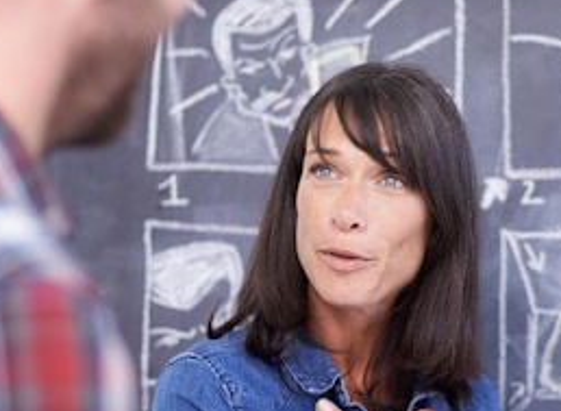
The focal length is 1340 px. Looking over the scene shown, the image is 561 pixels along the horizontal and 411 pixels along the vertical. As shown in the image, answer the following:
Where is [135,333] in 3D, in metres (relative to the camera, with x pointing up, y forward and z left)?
(-0.20, 2.13, 0.23)

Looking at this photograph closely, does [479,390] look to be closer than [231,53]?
Yes

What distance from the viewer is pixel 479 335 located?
1.83 meters

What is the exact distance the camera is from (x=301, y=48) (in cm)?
211

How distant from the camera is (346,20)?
6.89ft

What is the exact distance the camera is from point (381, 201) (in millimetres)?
1663

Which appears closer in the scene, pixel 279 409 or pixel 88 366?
pixel 88 366

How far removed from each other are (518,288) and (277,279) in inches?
19.0

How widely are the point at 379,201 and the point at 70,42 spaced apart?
3.01 ft

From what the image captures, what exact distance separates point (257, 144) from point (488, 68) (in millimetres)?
378

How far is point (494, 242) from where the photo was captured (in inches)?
79.8

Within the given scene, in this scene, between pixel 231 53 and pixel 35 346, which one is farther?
pixel 231 53

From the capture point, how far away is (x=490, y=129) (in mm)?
2041

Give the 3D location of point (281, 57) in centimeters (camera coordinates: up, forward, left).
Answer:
(23, 212, 0)

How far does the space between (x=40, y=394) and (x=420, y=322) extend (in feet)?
3.74

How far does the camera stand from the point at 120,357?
664 millimetres

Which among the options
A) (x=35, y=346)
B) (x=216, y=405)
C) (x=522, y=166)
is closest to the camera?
(x=35, y=346)

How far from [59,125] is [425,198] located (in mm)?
938

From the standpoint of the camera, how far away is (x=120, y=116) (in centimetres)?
83

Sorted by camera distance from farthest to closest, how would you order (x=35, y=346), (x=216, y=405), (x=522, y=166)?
(x=522, y=166) > (x=216, y=405) > (x=35, y=346)

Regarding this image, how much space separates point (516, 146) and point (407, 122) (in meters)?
0.42

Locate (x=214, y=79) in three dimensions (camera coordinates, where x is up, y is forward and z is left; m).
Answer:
(0.20, 2.14, 0.10)

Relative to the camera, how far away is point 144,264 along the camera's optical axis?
213cm
